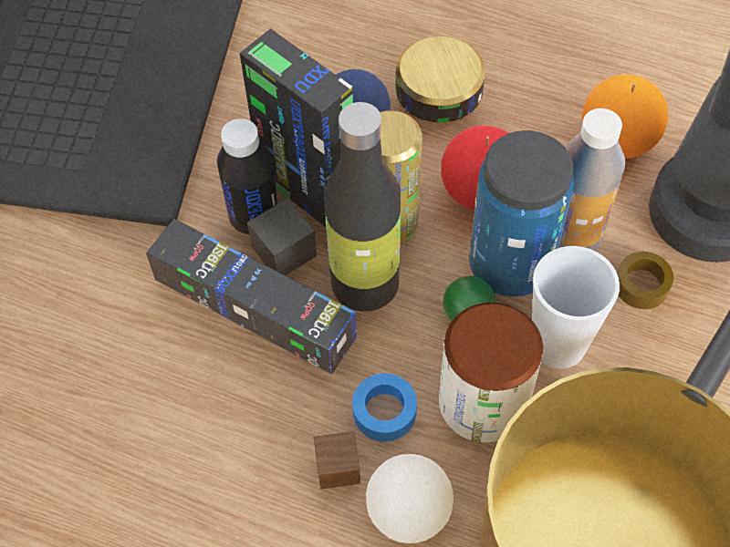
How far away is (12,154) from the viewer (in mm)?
1073

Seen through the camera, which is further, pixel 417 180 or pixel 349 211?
pixel 417 180

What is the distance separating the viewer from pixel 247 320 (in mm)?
972

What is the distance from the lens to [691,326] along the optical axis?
98.5 centimetres

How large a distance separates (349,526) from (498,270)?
245 millimetres

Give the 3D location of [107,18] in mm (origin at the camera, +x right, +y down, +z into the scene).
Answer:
(-259, -257, 1157)

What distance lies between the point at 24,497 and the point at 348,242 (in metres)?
0.329

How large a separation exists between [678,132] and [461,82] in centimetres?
21.2

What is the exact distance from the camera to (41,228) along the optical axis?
3.432ft

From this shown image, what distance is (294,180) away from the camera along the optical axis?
101.9 centimetres

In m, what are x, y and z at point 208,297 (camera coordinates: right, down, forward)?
(-0.133, 0.021, 0.980)

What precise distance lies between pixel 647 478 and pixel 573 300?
15.5cm

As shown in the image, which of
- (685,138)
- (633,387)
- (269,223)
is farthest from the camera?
(269,223)

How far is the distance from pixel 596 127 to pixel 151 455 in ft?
1.449

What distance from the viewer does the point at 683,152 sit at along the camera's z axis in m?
0.926

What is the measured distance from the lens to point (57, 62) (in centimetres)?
112.9

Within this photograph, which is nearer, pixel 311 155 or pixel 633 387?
pixel 633 387

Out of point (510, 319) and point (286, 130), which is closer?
point (510, 319)

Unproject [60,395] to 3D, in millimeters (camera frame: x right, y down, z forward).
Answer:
(-255, 102, 962)

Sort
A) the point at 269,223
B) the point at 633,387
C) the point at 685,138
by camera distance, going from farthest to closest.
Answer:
the point at 269,223, the point at 685,138, the point at 633,387

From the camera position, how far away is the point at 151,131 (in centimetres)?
108.5

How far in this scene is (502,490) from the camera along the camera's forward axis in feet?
2.984

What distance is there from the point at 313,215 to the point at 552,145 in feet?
0.806
